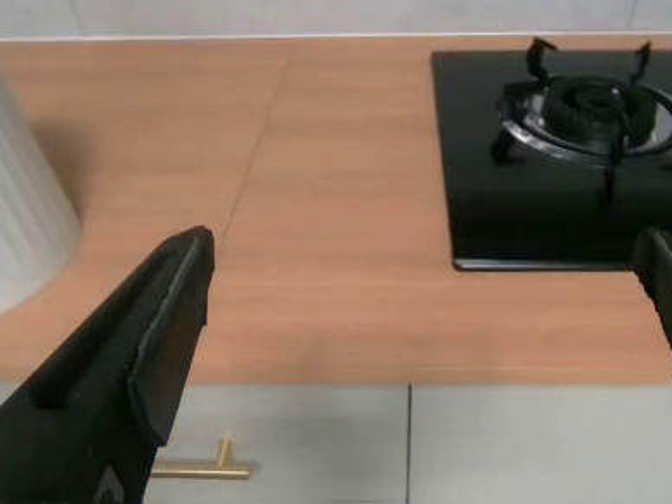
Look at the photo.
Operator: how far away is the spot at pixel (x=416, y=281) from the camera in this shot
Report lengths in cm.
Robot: 46.4
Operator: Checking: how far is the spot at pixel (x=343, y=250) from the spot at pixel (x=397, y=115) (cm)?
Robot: 23.1
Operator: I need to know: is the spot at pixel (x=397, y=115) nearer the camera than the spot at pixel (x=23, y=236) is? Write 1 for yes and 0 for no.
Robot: 0
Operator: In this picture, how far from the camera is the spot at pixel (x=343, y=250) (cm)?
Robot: 49.5
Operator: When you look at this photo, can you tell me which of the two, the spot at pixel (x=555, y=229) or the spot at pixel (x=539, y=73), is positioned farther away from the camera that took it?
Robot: spot at pixel (x=539, y=73)
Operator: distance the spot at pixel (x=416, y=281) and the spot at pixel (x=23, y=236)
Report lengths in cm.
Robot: 30.6
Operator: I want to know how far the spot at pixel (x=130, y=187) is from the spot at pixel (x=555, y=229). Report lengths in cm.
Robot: 41.4
